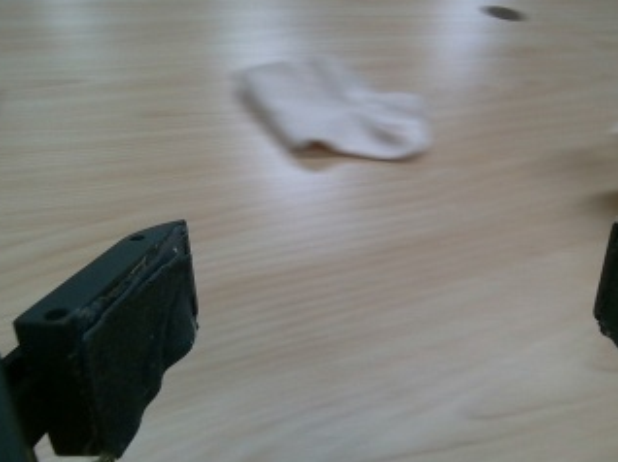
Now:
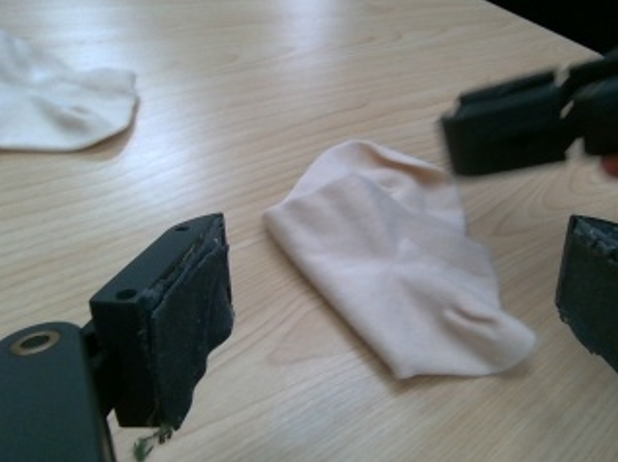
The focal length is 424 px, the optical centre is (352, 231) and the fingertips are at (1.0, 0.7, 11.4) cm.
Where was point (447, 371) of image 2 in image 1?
out of view
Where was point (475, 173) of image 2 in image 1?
out of view
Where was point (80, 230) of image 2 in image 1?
[413, 225]
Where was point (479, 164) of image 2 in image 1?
out of view
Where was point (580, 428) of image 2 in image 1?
out of view
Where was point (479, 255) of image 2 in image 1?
out of view
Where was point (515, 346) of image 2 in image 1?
out of view
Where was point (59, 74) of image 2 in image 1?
[368, 95]
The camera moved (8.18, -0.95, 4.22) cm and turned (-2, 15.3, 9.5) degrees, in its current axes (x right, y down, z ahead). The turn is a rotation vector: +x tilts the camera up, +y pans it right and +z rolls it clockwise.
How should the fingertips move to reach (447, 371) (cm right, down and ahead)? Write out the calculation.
Same point in image 1: out of view, so can't triangulate
Estimated depth: about 15.2 cm
Right of the camera = (x - centre x) * depth / focal length = (447 - 352) * 15.2 / 424 = 3.4 cm
Down from the camera = (y - centre y) * depth / focal length = (371 - 231) * 15.2 / 424 = 5.0 cm
From the fingertips = (right, down, depth) - fingertips = (3.4, 5.0, 15.2) - (1.0, 0.7, 11.4) = (2.4, 4.3, 3.8) cm
Would closing now pinch that exact spot? no
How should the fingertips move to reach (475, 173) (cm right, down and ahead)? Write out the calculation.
Same point in image 1: out of view, so can't triangulate
Estimated depth: about 14.0 cm
Right of the camera = (x - centre x) * depth / focal length = (475 - 352) * 14.0 / 424 = 4.1 cm
Down from the camera = (y - centre y) * depth / focal length = (173 - 231) * 14.0 / 424 = -1.9 cm
From the fingertips = (right, down, depth) - fingertips = (4.1, -1.9, 14.0) - (1.0, 0.7, 11.4) = (3.1, -2.6, 2.6) cm
Would closing now pinch that exact spot? no
